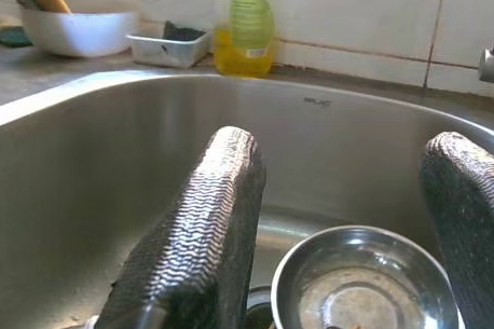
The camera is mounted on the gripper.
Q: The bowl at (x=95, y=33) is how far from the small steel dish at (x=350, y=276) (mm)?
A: 391 mm.
